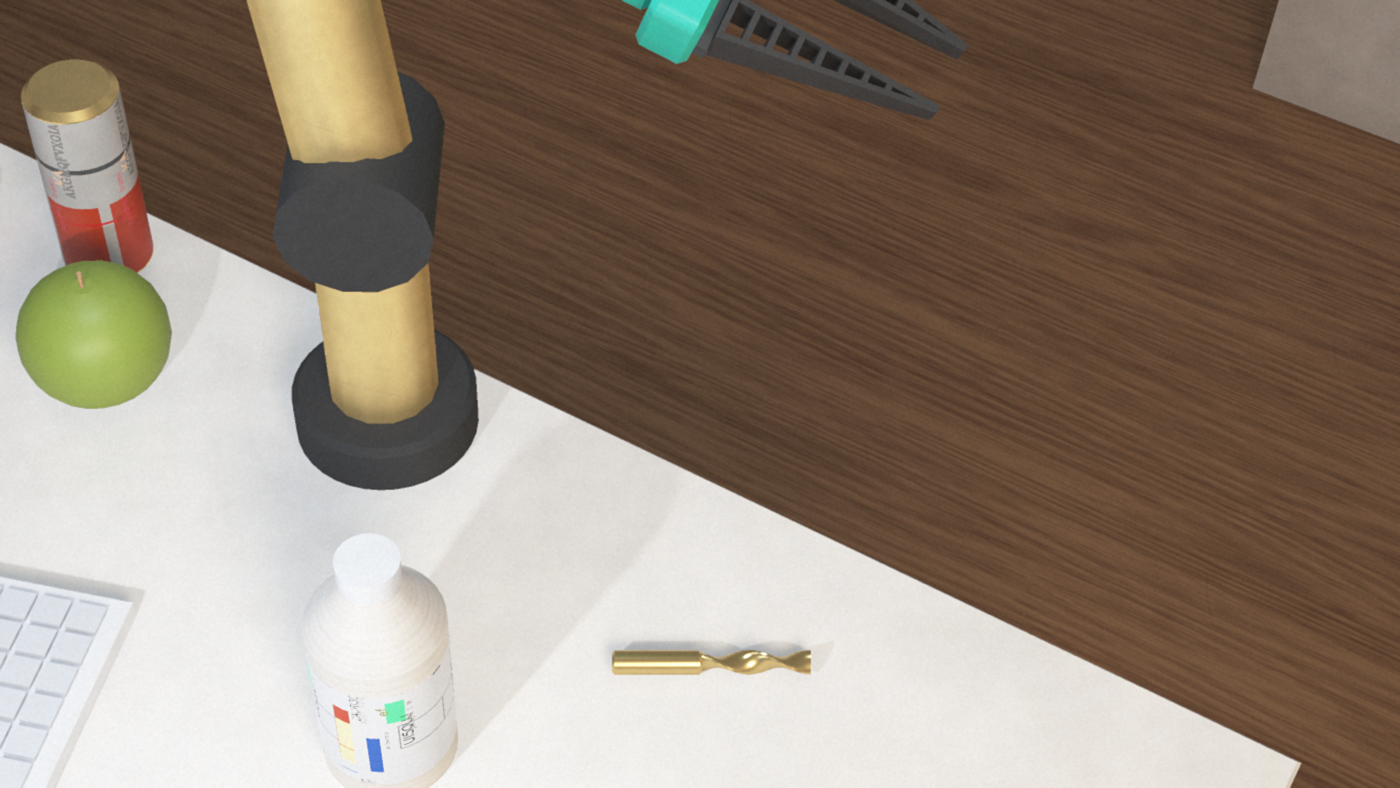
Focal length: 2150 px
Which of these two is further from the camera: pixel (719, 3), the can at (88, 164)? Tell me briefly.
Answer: the can at (88, 164)
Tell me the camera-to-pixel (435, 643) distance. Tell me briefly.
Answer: 0.99m, roughly.
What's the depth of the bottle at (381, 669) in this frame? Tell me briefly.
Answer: 0.97m from the camera.
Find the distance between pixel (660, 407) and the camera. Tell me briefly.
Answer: That's 2.32m.
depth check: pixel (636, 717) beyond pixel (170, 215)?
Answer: Nope
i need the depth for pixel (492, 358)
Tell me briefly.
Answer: Somewhere near 2.36m.
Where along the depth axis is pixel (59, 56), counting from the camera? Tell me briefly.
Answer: 2.67m or so.
